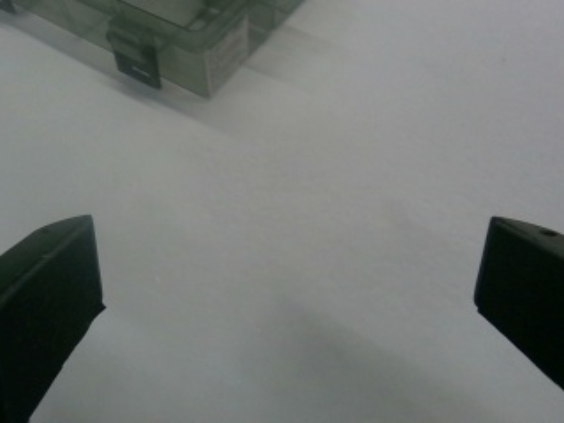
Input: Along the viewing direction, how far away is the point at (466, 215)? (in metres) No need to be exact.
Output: About 0.17 m from the camera.
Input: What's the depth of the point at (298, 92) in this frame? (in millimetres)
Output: Roughly 203 mm from the viewpoint.
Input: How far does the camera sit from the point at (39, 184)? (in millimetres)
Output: That's 168 mm.
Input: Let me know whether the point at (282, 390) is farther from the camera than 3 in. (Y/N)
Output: Y
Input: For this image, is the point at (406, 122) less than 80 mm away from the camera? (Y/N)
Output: N
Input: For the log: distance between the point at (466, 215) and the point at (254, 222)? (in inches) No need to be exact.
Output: Best guess: 4 in.
